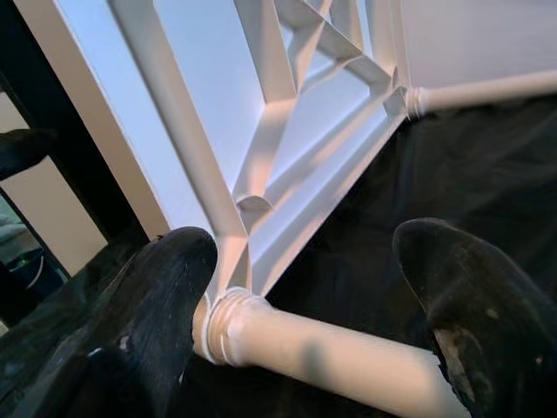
- 0.08 metres — is the surface at 145,371 closer than that to the camera?
(a) No
(b) Yes
- (b)
- Report the point-to-point distance between the surface at 460,385 and the surface at 246,386.
(a) 0.196 metres
(b) 0.136 metres
- (a)
- I'd like the distance from the camera to the surface at 460,385.
(a) 0.072 metres
(b) 0.035 metres
- (a)
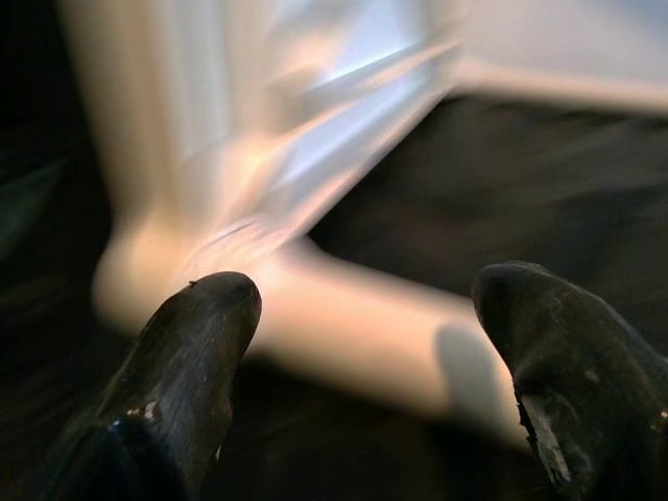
- 0.04 metres — is the surface at 173,343 closer than that to the camera?
(a) No
(b) Yes
- (a)
- Report the point-to-point distance between the surface at 396,365 and the surface at 404,379.
- 0.005 metres
- I'd like the distance from the camera to the surface at 287,428.
(a) 0.081 metres
(b) 0.148 metres
- (b)
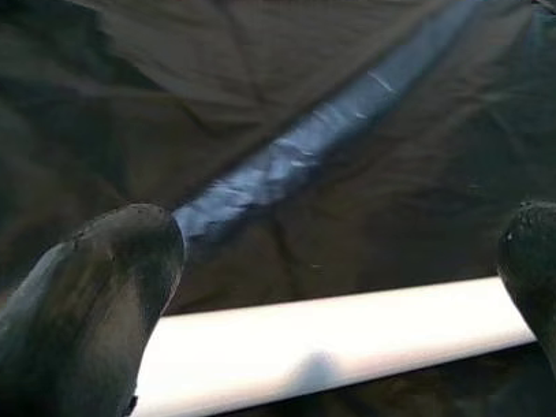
- 0.5 metres — is the surface at 32,183 closer than that to the camera?
(a) Yes
(b) No
- (a)
- Report the point-to-point distance between the surface at 306,376 and the surface at 254,360.
- 0.021 metres
- I'd like the distance from the camera to the surface at 200,66.
(a) 0.438 metres
(b) 0.094 metres
(c) 0.203 metres
- (a)
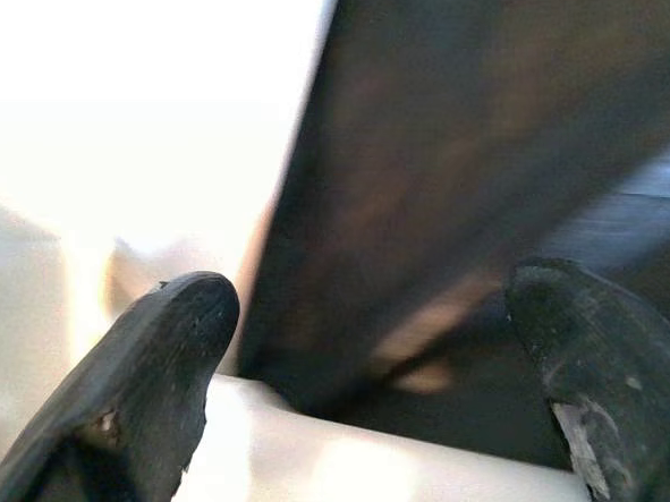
- 0.045 metres — is the surface at 526,334 closer than that to the camera?
(a) No
(b) Yes
- (a)
- Report the point-to-point distance between the surface at 136,436 and the surface at 578,420.
(a) 0.023 metres
(b) 0.033 metres
(c) 0.047 metres
(d) 0.068 metres
- (d)
- I'd like the distance from the camera to the surface at 160,324.
(a) 0.071 metres
(b) 0.129 metres
(c) 0.234 metres
- (a)
